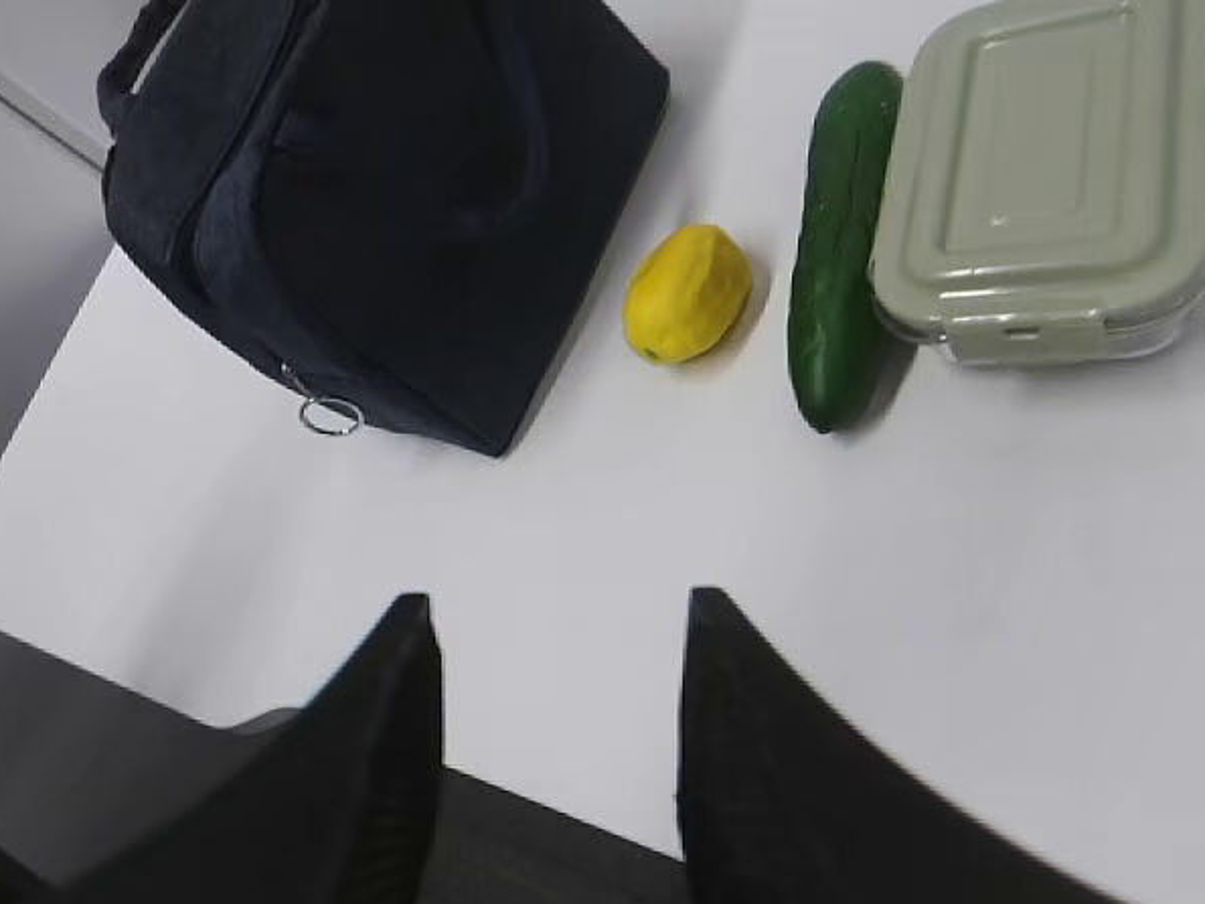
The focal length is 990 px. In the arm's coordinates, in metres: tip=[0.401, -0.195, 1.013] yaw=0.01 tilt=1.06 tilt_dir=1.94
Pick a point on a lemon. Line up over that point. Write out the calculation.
Lemon: pixel (689, 288)
Spot straight below the gripper: (976, 881)
Offset right in the image ≈ -0.057 m
Offset up in the image ≈ 0.232 m
Image right, in the arm's axes = (cos(yaw), sin(yaw)) = (cos(0.01), sin(0.01)) = (1.000, 0.010)
Image up, in the arm's axes = (-sin(yaw), cos(yaw)) = (-0.010, 1.000)
Move = offset right × image right + offset up × image up = -0.057 × (1.000, 0.010) + 0.232 × (-0.010, 1.000) = (-0.059, 0.231) m
Target = tip + move = (0.401, -0.195) + (-0.059, 0.231) = (0.342, 0.036) m
Length of the move = √((-0.059)² + 0.231²) = 0.238 m
Lined up before the move (within 0.02 m)? 0.238 ≥ 0.02, so no
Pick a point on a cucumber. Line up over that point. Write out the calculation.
Cucumber: pixel (837, 343)
Spot straight below the gripper: (976, 881)
Offset right in the image ≈ -0.002 m
Offset up in the image ≈ 0.183 m
Image right, in the arm's axes = (cos(yaw), sin(yaw)) = (cos(0.01), sin(0.01)) = (1.000, 0.010)
Image up, in the arm's axes = (-sin(yaw), cos(yaw)) = (-0.010, 1.000)
Move = offset right × image right + offset up × image up = -0.002 × (1.000, 0.010) + 0.183 × (-0.010, 1.000) = (-0.004, 0.183) m
Target = tip + move = (0.401, -0.195) + (-0.004, 0.183) = (0.397, -0.012) m
Length of the move = √((-0.004)² + 0.183²) = 0.183 m
Lined up before the move (within 0.02 m)? 0.183 ≥ 0.02, so no
